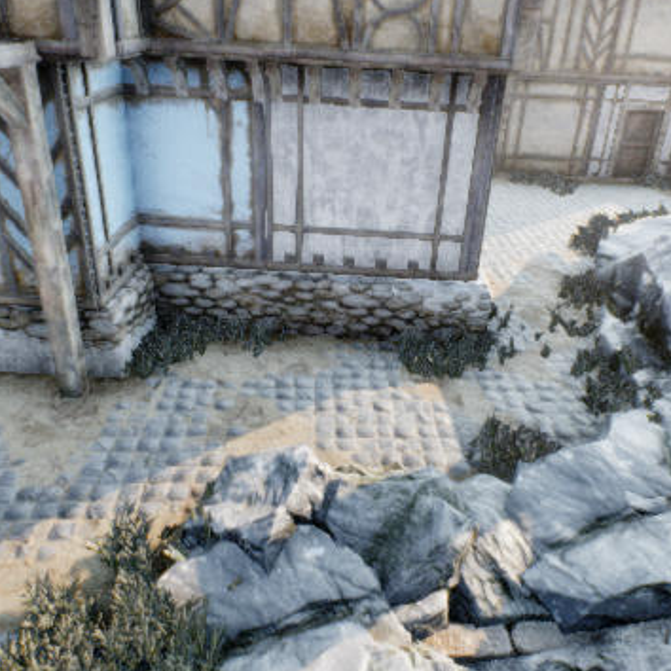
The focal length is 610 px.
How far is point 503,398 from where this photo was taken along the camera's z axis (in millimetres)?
8056

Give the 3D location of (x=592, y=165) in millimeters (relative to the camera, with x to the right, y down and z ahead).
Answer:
(7896, -5234, 18000)

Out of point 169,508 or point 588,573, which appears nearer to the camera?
point 588,573

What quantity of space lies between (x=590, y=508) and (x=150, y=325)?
6.35 metres

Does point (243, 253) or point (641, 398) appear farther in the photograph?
point (243, 253)

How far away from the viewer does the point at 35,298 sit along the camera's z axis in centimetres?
769

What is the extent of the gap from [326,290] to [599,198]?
444 inches

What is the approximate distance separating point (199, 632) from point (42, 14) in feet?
19.1

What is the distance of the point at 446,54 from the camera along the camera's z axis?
22.6 feet

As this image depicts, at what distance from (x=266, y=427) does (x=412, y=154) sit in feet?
13.3

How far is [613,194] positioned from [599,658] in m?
15.1

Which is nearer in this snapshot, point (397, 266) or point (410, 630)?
point (410, 630)

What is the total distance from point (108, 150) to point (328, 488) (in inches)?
199

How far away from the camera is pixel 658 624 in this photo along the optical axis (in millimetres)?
5180

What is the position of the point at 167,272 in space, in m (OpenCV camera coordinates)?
(-2.45, -0.96, 8.97)

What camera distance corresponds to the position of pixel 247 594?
5.08 m

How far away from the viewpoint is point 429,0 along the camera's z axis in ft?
21.7

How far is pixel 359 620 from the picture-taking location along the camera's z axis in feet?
16.3

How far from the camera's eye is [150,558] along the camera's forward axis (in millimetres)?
5747

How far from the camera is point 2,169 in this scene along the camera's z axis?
22.6ft

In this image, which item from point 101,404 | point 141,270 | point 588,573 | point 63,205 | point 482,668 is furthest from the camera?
point 141,270

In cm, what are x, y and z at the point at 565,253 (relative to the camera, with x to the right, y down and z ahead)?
(498, -180, 1280)

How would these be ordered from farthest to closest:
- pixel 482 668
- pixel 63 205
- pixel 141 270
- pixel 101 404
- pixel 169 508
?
1. pixel 141 270
2. pixel 101 404
3. pixel 63 205
4. pixel 169 508
5. pixel 482 668
